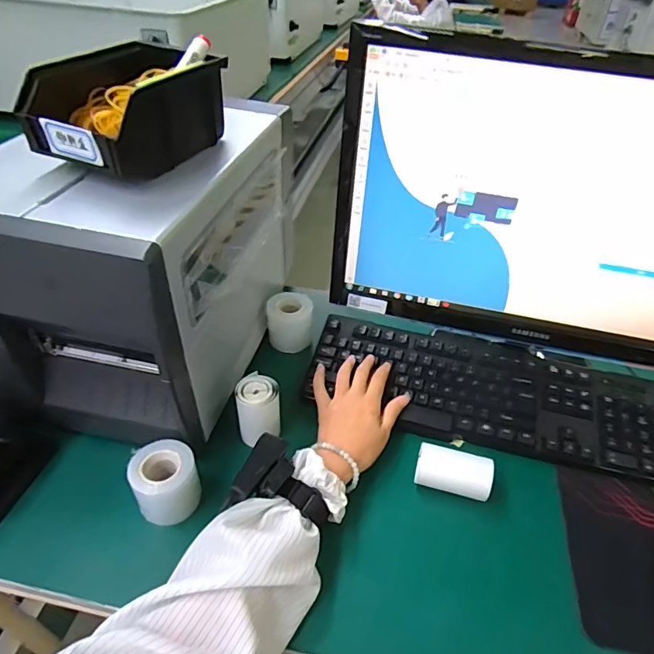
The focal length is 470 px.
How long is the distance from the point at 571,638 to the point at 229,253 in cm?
49.1

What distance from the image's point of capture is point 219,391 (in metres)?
0.549

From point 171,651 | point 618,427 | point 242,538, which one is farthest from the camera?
point 618,427

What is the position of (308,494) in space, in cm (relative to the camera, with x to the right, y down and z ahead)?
(-1.7, 16.0, 44.2)

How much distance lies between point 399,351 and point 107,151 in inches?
15.69

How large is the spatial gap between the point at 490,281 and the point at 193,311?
13.31 inches

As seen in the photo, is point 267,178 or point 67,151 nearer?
point 67,151

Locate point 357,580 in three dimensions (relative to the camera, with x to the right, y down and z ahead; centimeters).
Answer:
(2.9, 23.8, 43.1)

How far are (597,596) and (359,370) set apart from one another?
33.1 cm

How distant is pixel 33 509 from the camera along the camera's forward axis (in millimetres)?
481

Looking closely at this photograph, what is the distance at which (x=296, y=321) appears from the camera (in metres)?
0.640

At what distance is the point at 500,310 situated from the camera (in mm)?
558

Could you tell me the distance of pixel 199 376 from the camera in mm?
487

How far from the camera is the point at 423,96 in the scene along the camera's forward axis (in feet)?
1.499

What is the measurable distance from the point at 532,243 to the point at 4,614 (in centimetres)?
85.9

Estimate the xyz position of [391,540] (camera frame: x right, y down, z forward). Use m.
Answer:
(0.065, 0.214, 0.460)

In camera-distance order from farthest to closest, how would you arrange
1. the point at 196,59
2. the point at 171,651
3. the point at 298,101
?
the point at 298,101 → the point at 196,59 → the point at 171,651

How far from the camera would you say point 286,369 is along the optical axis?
2.138ft

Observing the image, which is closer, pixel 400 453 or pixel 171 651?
pixel 171 651

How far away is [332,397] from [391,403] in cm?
7.0

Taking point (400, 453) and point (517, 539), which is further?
point (400, 453)

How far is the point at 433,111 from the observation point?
0.462m

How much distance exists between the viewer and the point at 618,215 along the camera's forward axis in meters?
0.475
